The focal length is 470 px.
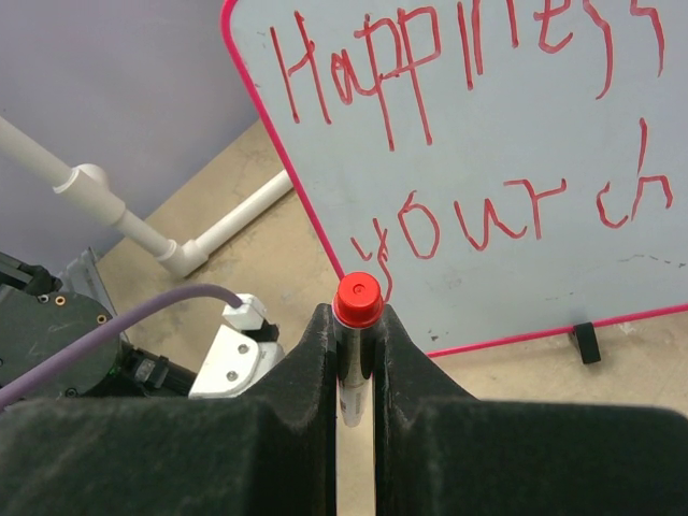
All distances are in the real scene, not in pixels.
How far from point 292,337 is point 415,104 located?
280 mm

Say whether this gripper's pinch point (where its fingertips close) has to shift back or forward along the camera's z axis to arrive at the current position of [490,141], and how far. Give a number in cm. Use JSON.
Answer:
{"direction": "forward", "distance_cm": 13.9}

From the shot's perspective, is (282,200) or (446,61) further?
(282,200)

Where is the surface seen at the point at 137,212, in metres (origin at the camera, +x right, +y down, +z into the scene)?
(-0.328, -0.072, 0.753)

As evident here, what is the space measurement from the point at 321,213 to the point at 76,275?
54.9cm

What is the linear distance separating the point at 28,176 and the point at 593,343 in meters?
0.716

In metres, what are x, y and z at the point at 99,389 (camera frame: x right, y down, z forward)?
(-0.130, 0.070, 0.250)

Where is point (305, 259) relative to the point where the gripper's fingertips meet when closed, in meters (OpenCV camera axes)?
(-0.047, -0.026, 0.390)

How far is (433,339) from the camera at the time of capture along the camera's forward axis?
0.377 metres

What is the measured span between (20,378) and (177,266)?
373 mm

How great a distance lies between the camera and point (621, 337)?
34.8 centimetres

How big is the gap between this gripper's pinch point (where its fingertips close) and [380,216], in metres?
0.191

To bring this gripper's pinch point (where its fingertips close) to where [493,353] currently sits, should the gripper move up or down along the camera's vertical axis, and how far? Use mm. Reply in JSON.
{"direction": "down", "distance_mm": 51}

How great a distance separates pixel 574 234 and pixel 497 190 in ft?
0.203

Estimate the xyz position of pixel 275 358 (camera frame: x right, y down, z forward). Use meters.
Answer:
(-0.039, 0.058, 0.272)

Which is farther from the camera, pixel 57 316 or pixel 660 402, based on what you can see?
pixel 660 402

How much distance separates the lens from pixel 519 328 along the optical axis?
0.355 m

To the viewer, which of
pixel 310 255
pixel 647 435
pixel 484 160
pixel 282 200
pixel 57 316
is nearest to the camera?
pixel 647 435

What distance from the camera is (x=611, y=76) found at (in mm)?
255

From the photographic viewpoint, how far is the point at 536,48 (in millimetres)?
256

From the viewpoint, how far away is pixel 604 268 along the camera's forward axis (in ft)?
1.035

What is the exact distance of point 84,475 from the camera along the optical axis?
0.032 metres

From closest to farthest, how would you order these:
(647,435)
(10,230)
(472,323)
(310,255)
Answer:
(647,435) → (472,323) → (310,255) → (10,230)

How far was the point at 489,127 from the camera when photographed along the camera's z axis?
28.3cm

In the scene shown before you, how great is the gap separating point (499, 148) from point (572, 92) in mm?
50

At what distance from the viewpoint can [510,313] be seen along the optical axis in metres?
0.350

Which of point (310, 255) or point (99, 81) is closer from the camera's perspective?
point (310, 255)
